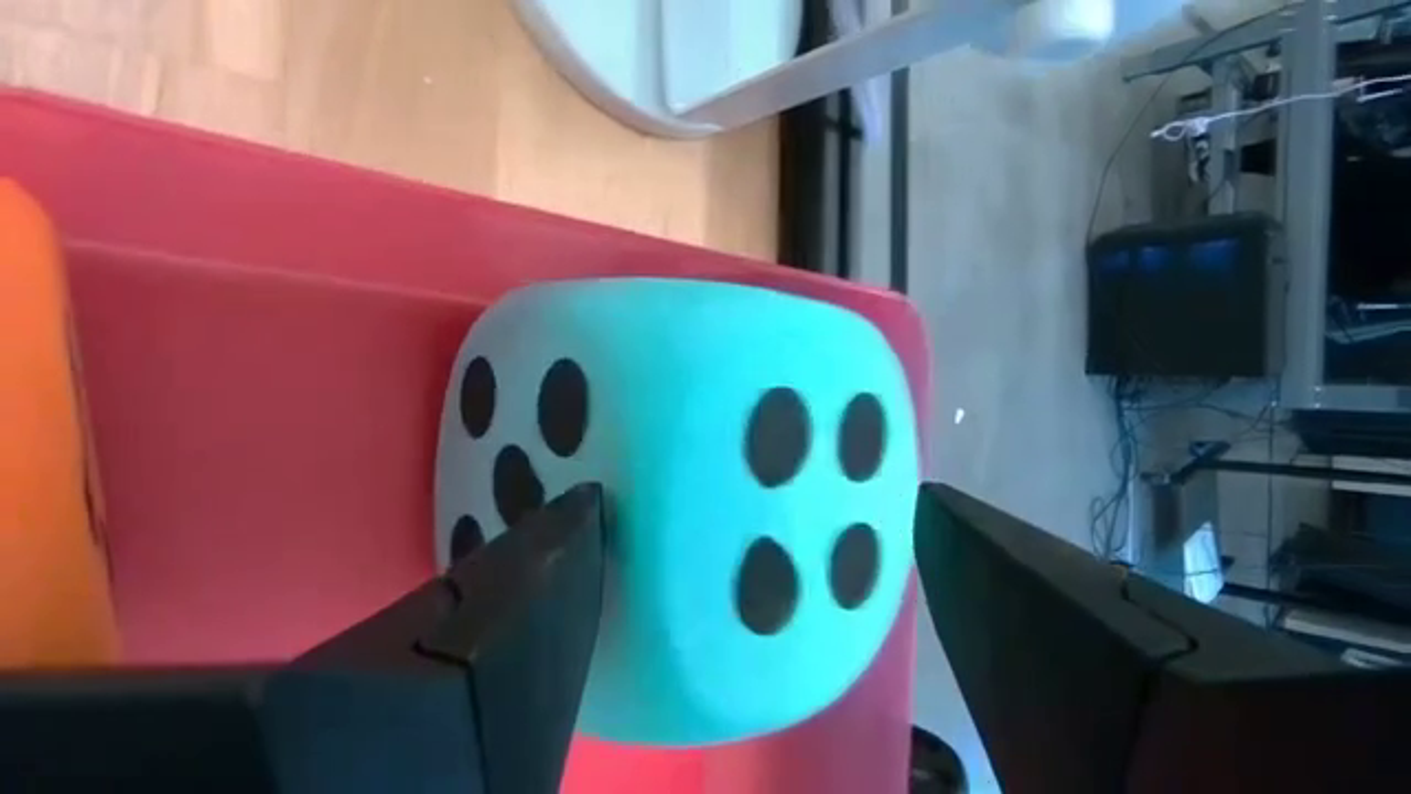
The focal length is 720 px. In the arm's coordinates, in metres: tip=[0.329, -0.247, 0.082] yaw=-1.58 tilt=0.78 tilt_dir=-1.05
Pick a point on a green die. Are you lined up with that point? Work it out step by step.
Green die: at (706, 530)
Where the gripper would land if it went straight down: (738, 508)
Gap right in the image ~ -0.006 m
Gap up in the image ~ -0.002 m
Image right, in the arm's axes = (cos(yaw), sin(yaw)) = (cos(-1.58), sin(-1.58)) = (-0.009, -1.000)
Image up, in the arm's axes = (-sin(yaw), cos(yaw)) = (1.000, -0.009)
Move = gap right * image right + gap up * image up = -0.006 * (-0.009, -1.000) + (-0.002) * (1.000, -0.009) = (-0.002, 0.006) m
Goal = tip + move = (0.329, -0.247) + (-0.002, 0.006) = (0.327, -0.241) m
Distance to move = sqrt((-0.002)**2 + 0.006**2) = 0.006 m
Lined up (within 0.02 m)? 0.006 < 0.02, so yes
